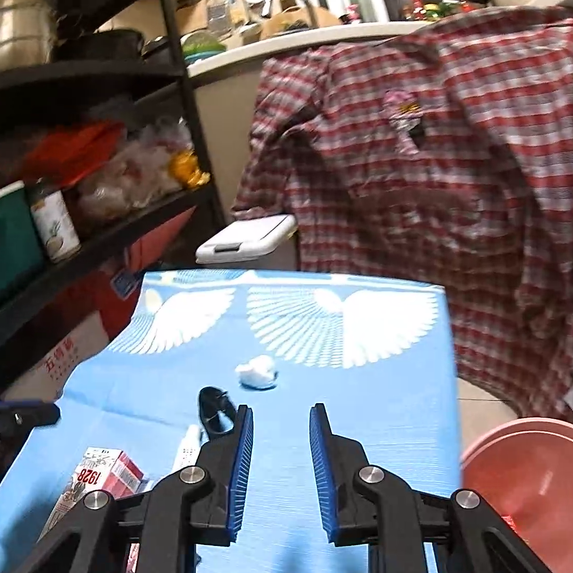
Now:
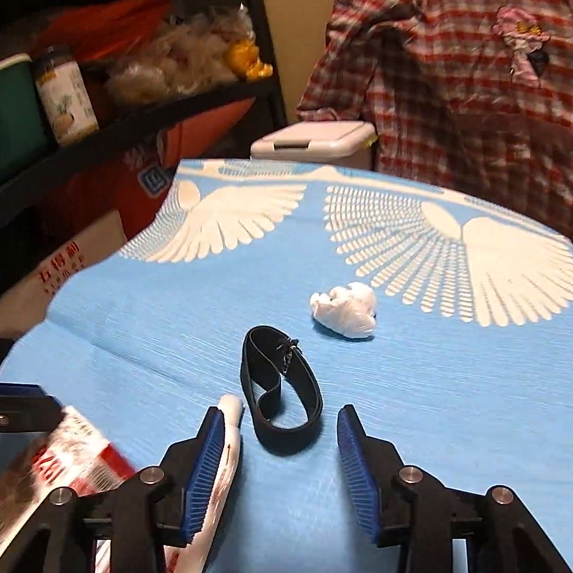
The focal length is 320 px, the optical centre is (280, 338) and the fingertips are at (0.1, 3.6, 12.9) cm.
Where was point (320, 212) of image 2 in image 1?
[244, 309]
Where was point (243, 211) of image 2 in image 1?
[192, 312]
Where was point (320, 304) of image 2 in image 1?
[242, 371]
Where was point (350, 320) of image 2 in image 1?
[258, 378]
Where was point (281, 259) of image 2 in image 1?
[218, 346]
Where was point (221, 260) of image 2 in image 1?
[180, 350]
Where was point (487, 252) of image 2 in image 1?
[360, 316]
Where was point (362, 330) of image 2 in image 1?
[267, 382]
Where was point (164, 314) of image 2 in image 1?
[147, 386]
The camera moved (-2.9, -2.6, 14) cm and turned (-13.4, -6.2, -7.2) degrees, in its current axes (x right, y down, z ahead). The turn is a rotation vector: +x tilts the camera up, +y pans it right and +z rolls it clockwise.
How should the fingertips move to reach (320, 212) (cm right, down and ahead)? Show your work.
In image 1: (244, 309)
Lens distortion: too large to triangulate
Depth by eye: about 29.6 cm
Right of the camera: about 4.0 cm
Down from the camera: about -12.3 cm
Offset = (right, down, depth) - fingertips = (4.0, -12.3, 29.6) - (0.1, 3.6, 12.9) = (3.9, -15.9, 16.7) cm
Between the fingers? no
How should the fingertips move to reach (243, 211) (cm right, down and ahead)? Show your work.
In image 1: (192, 312)
Lens distortion: too large to triangulate
Depth by eye: about 32.1 cm
Right of the camera: about -3.9 cm
Down from the camera: about -13.5 cm
Offset = (right, down, depth) - fingertips = (-3.9, -13.5, 32.1) - (0.1, 3.6, 12.9) = (-4.0, -17.1, 19.2) cm
Between the fingers? no
